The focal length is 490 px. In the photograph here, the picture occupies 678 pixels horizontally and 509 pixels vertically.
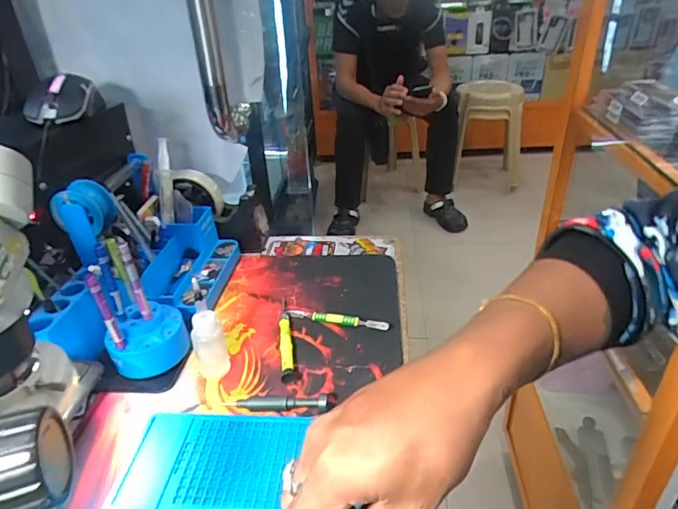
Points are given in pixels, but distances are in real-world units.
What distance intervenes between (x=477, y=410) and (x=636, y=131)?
54.9cm

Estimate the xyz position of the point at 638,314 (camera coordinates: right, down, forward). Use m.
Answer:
(0.207, 0.042, 0.336)

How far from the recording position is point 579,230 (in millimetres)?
372

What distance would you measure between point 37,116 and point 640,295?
56.9 centimetres

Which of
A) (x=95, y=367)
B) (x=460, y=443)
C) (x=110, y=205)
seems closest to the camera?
(x=460, y=443)

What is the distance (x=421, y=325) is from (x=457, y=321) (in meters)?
0.137

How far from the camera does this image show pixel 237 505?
37.0 centimetres

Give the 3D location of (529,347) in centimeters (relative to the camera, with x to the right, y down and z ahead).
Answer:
(10.8, 5.3, 27.5)

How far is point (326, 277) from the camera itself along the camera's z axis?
24.53 inches

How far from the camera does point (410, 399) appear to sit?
251 millimetres

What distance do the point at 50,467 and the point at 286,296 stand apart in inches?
14.59

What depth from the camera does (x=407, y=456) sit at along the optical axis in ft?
0.780

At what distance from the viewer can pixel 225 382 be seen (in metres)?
0.490

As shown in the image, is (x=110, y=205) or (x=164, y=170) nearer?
(x=110, y=205)

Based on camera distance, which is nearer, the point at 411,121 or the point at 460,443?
the point at 460,443

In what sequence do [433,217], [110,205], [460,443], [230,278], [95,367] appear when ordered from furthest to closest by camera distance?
[433,217] → [230,278] → [110,205] → [95,367] → [460,443]

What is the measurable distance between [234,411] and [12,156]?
27.2 centimetres

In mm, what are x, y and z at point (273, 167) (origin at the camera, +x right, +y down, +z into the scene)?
(-302, -403, 2251)

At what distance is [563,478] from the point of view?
100.7cm

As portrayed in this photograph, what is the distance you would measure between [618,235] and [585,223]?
2.9cm

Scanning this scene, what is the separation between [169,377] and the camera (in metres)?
0.481

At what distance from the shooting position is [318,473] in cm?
24.2

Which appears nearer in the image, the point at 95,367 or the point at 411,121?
the point at 95,367
